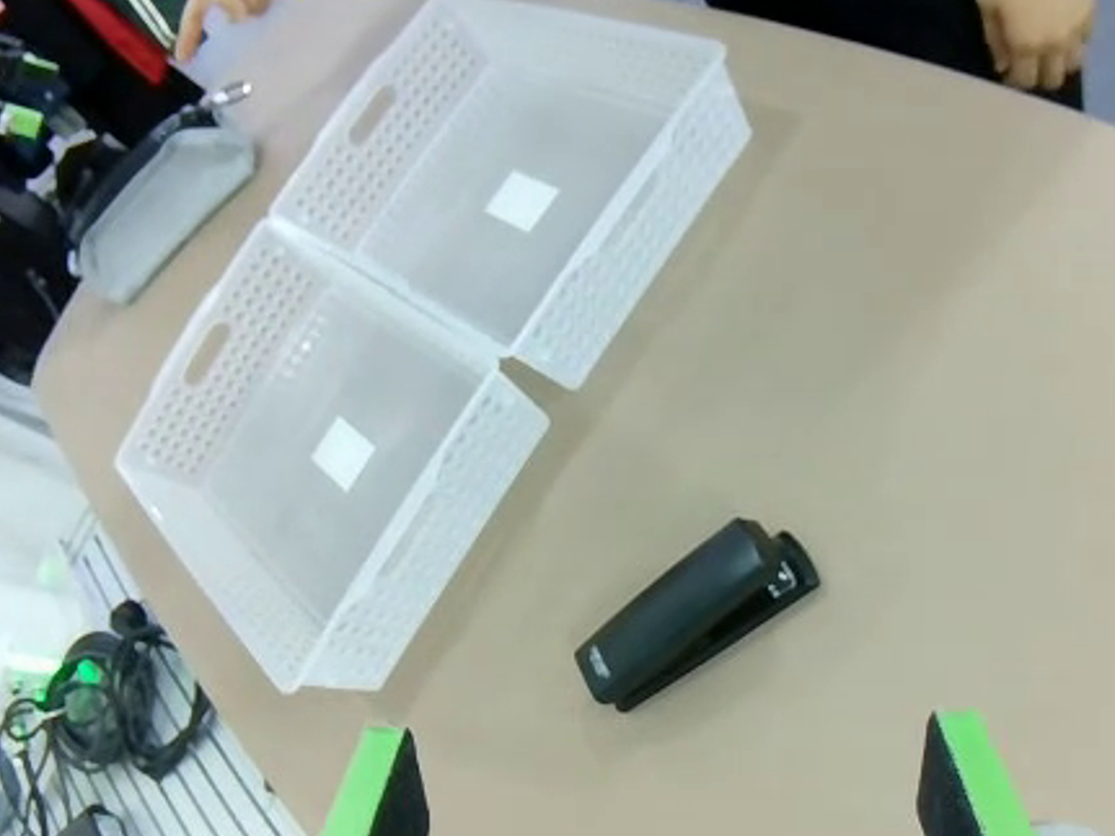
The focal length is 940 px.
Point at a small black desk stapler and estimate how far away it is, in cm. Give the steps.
Position in the image: (746, 573)
Endpoints: (586, 680), (795, 541)
Span in the image = √((795 - 586)² + (680 - 541)²) = 251 px
True span ≈ 11.9 cm
Distance = focal length × true span / span in the image = 940 × 11.9 / 251 = 44.6 cm
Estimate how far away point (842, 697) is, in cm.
41.9
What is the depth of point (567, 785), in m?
0.464
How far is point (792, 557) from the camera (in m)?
0.440
